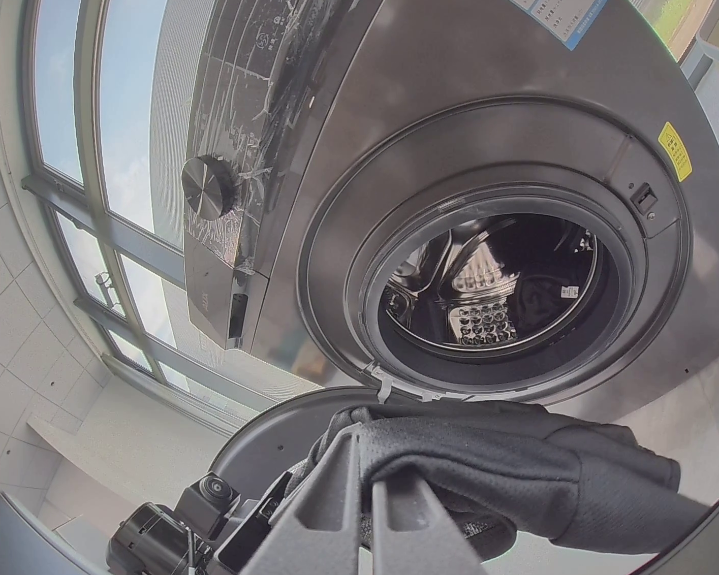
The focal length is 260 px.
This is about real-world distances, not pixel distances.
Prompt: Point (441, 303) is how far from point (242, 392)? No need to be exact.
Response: about 2.3 meters

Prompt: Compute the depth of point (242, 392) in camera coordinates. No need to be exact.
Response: about 2.3 meters

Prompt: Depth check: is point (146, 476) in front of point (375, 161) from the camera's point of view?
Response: no

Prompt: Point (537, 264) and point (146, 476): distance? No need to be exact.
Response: about 3.9 meters

